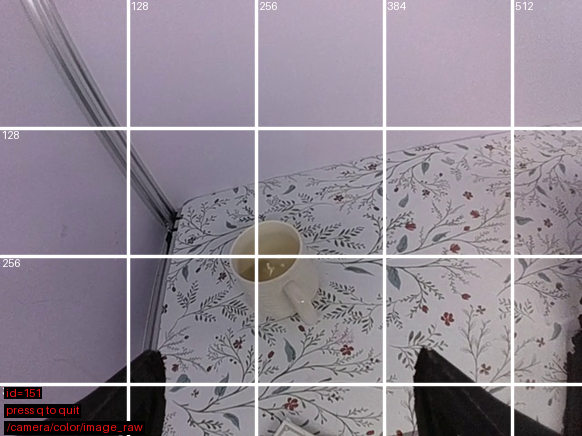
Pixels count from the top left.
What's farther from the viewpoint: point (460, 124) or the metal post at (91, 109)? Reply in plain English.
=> Given point (460, 124) and the metal post at (91, 109), the farther one from the lens is point (460, 124).
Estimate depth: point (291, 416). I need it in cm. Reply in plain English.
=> The distance from the camera to point (291, 416) is 29.6 centimeters.
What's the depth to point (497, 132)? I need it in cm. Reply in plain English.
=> Point (497, 132) appears at a camera distance of 51.3 centimeters.
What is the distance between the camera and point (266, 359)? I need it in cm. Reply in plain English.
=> From where the picture was taken, point (266, 359) is about 35.1 centimeters away.
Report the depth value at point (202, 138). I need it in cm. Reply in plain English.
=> Point (202, 138) sits 50.2 centimeters from the camera.
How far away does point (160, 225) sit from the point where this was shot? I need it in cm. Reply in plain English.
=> From where the picture was taken, point (160, 225) is about 59.1 centimeters away.
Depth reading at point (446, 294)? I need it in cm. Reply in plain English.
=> In this image, the depth of point (446, 294) is roughly 34.6 centimeters.
